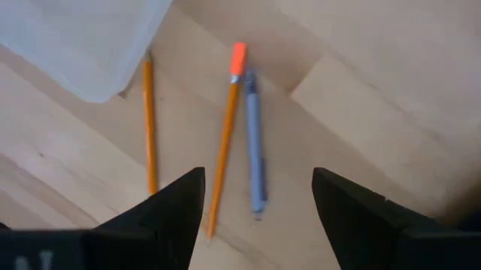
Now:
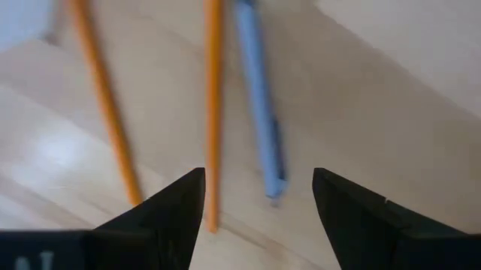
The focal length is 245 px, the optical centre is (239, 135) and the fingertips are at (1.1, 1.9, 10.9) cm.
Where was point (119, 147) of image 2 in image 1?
[150, 170]
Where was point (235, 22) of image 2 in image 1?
[244, 100]
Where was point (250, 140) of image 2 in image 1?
[245, 172]
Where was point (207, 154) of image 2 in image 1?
[215, 180]
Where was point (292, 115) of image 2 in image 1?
[274, 158]
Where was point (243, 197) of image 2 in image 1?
[236, 212]
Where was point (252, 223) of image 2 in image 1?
[240, 233]
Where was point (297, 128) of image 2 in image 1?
[277, 167]
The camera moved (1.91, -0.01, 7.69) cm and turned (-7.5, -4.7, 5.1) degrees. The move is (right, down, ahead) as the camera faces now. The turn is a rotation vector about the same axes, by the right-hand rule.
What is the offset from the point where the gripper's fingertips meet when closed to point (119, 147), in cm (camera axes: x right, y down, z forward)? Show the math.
Same point in image 1: (150, 170)
Lens distortion: small
Corrected for the turn = (150, 170) rotated by (7.5, 4.7, -5.1) degrees = (175, 144)
Disparity in x = 175 - 119 = 56 px
Pixels from centre = 175 - 239 = -64 px
Depth = (focal length * move right - pixels from centre * move ahead) / disparity = (245 * 1.91 - (-64) * 7.69) / 56 = (467.95 - (-492.16)) / 56 = 960.11 / 56 = 17.1 cm
Right of the camera = (x - centre x) * depth / focal length = (119 - 239) * 17.1 / 245 = -8.4 cm
Down from the camera = (y - centre y) * depth / focal length = (147 - 135) * 17.1 / 245 = 0.8 cm
From the fingertips = (right, down, depth) - fingertips = (-8.4, 0.8, 17.1) - (1.1, 1.9, 10.9) = (-9.5, -1.1, 6.2) cm
Would the fingertips close on that exact spot? no
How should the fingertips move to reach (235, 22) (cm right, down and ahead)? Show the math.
Same point in image 1: (244, 100)
Lens distortion: small
Corrected for the turn = (244, 100) rotated by (7.5, 4.7, -5.1) degrees = (260, 65)
Disparity in y = 65 - 22 = 43 px
Pixels from centre = 65 - 135 = -70 px
Depth = (focal length * move down - pixels from centre * move ahead) / disparity = (245 * (-0.01) - (-70) * 7.69) / 43 = (-2.45 - (-538.3)) / 43 = 535.85 / 43 = 12.5 cm
Right of the camera = (x - centre x) * depth / focal length = (235 - 239) * 12.5 / 245 = -0.2 cm
Down from the camera = (y - centre y) * depth / focal length = (22 - 135) * 12.5 / 245 = -5.8 cm
From the fingertips = (right, down, depth) - fingertips = (-0.2, -5.8, 12.5) - (1.1, 1.9, 10.9) = (-1.3, -7.7, 1.6) cm
Would the fingertips close on that exact spot? no
